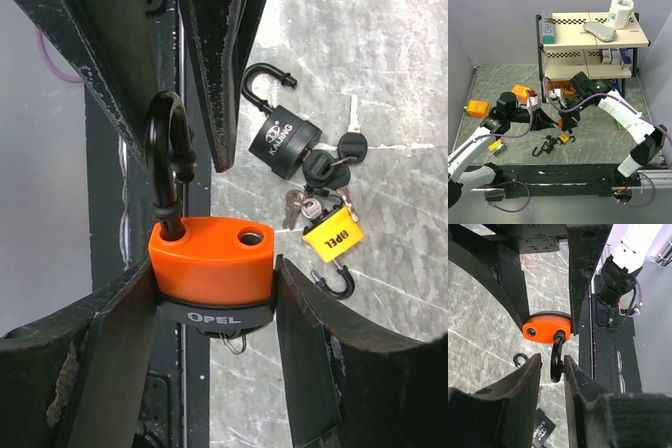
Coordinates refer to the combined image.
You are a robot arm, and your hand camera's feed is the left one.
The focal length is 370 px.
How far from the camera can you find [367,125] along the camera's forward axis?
34.2cm

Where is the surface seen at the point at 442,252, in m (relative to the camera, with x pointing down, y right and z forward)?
(0.026, 0.198, 0.331)

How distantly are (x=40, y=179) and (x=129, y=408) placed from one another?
43.5 centimetres

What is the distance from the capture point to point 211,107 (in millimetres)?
98

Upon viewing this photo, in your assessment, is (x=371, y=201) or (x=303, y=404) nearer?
(x=303, y=404)

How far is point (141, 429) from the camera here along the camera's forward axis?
17.28 inches

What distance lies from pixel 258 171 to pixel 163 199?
279 millimetres

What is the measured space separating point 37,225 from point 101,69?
0.443m

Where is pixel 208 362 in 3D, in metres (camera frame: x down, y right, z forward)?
(0.158, -0.018, 0.421)

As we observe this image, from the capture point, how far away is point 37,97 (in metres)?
0.460

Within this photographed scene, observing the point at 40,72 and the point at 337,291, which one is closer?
the point at 337,291

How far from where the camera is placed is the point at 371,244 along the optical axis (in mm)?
350

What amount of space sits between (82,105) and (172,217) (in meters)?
0.386

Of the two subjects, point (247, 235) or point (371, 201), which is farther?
point (371, 201)

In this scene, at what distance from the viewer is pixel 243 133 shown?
0.381m

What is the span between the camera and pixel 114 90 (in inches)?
3.76

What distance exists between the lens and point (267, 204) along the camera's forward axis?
0.380 meters
